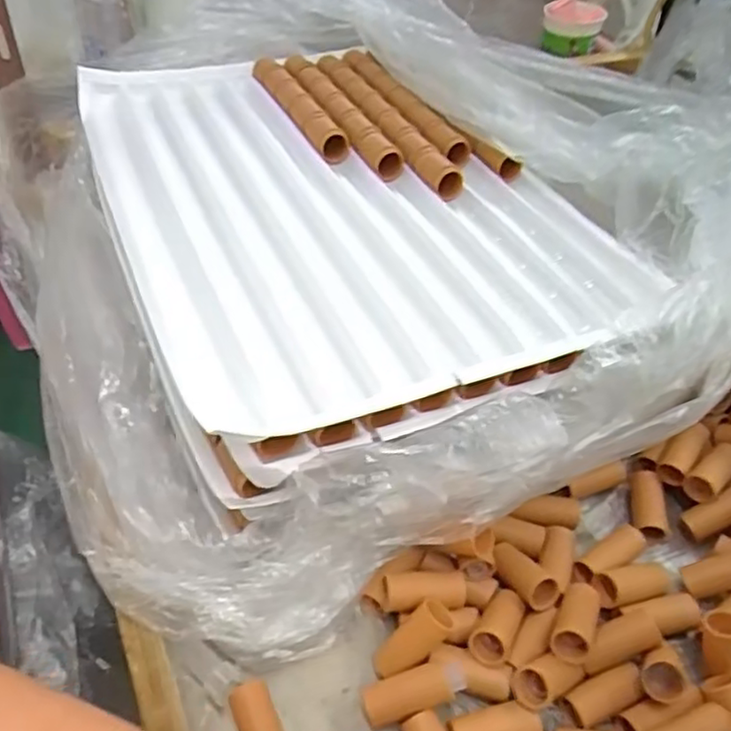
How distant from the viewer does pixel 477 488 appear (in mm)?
363

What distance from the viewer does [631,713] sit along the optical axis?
36.6 centimetres

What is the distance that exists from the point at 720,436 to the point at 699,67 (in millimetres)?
450

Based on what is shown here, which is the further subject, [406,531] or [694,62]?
[694,62]

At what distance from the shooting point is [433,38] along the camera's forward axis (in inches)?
22.83

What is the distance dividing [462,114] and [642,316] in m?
0.261

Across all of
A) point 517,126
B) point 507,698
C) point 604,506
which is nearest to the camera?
point 507,698

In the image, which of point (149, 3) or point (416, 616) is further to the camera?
point (149, 3)

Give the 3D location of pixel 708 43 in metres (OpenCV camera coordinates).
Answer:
(0.358, -0.336, 0.722)

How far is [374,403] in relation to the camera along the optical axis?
36.2 centimetres

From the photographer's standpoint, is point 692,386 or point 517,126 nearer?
point 692,386

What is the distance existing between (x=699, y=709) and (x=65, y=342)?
43.5 cm

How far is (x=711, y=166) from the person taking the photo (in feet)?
1.421

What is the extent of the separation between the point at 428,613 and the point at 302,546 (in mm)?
78

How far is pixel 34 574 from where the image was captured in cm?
63.7

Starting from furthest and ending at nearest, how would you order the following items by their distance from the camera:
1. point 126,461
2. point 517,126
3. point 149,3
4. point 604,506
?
1. point 149,3
2. point 517,126
3. point 604,506
4. point 126,461

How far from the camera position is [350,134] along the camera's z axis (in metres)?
0.554

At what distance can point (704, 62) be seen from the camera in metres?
0.726

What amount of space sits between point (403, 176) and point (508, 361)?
0.698 ft

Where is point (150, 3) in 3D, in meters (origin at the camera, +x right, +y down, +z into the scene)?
(-0.213, -0.360, 0.688)

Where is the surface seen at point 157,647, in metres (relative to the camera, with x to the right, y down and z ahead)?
(-0.110, 0.150, 0.368)

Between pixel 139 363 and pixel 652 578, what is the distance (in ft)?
1.167

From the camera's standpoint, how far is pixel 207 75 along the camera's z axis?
647 mm
